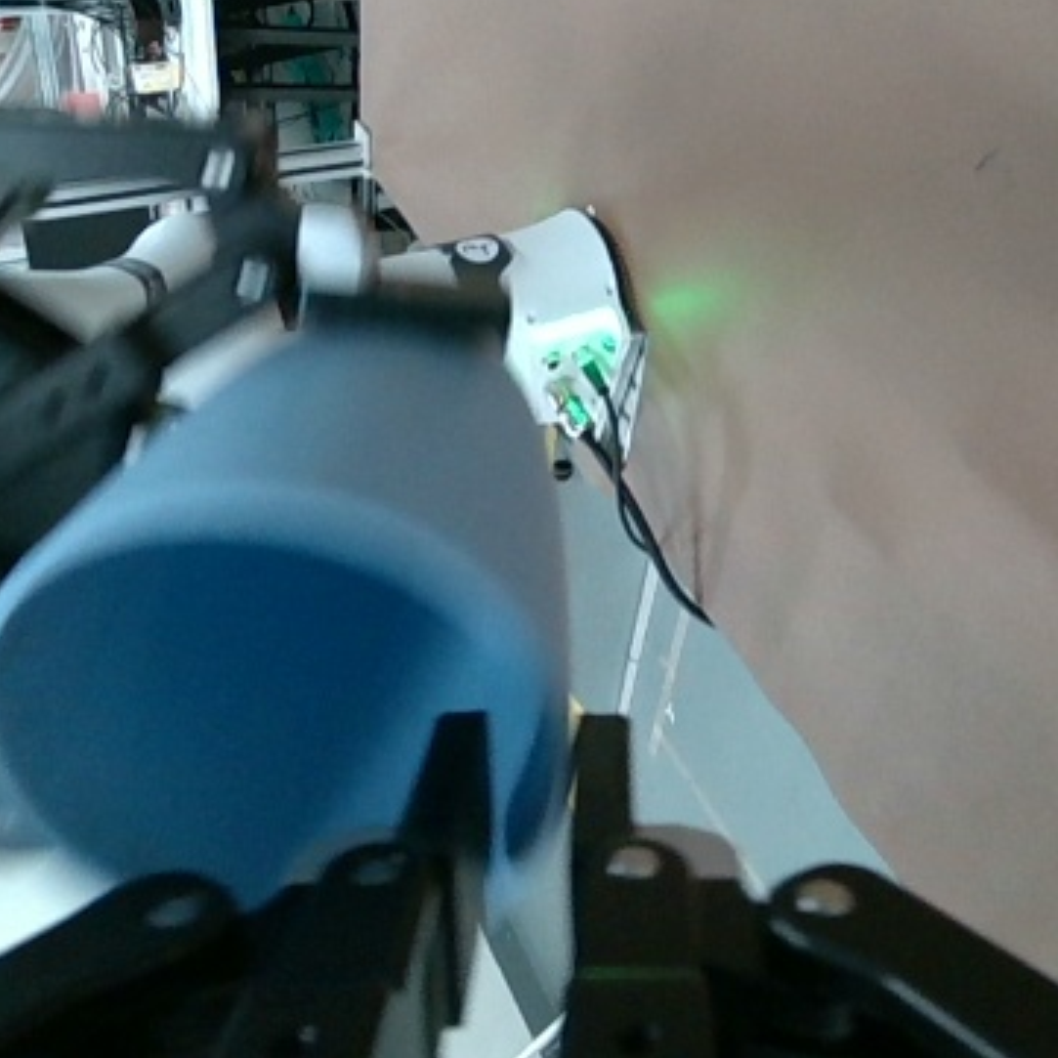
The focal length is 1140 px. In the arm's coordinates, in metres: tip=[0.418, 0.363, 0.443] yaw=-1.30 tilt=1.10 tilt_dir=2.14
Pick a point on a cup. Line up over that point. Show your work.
Cup: at (274, 619)
Spot straight below the gripper: right of the image
Gap right in the image ≈ -0.052 m
Gap up in the image ≈ 0.004 m
Image right, in the arm's axes = (cos(yaw), sin(yaw)) = (cos(-1.30), sin(-1.30)) = (0.267, -0.964)
Image up, in the arm's axes = (-sin(yaw), cos(yaw)) = (0.964, 0.267)
Move = gap right · image right + gap up · image up = -0.052 · (0.267, -0.964) + 0.004 · (0.964, 0.267) = (-0.010, 0.051) m
New position = tip + move = (0.418, 0.363) + (-0.010, 0.051) = (0.408, 0.414) m
Length of the move = √((-0.010)² + 0.051²) = 0.052 m
Lined up to begin with (within 0.02 m)? 0.052 ≥ 0.02, so no
